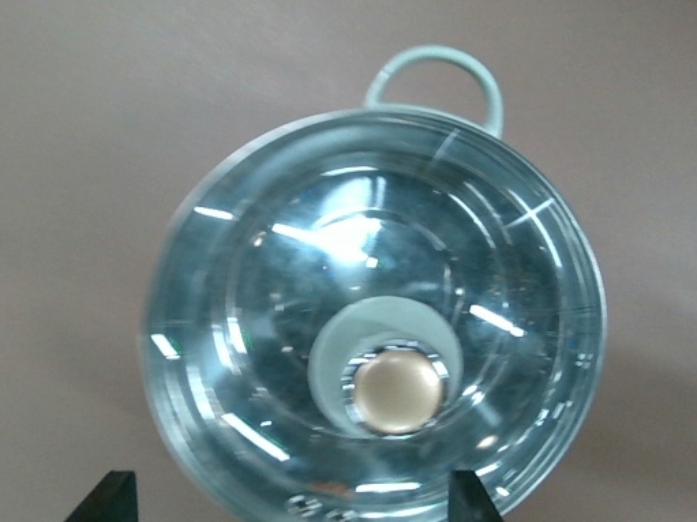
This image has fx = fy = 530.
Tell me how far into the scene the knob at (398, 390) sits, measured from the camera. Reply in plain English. The camera is separated from the knob at (398, 390) by 8.4 in.
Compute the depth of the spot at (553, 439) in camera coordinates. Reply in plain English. The z-distance from the camera to the spot at (553, 439) is 11.5 in.
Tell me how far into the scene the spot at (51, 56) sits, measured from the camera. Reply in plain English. The range from the camera to the spot at (51, 56) is 14.7 in.
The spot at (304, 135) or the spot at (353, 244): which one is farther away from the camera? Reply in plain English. Between the spot at (304, 135) and the spot at (353, 244), the greater distance from the camera belongs to the spot at (353, 244).
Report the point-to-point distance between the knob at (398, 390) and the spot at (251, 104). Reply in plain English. Straight-line distance, the knob at (398, 390) to the spot at (251, 104): 10.1 in.
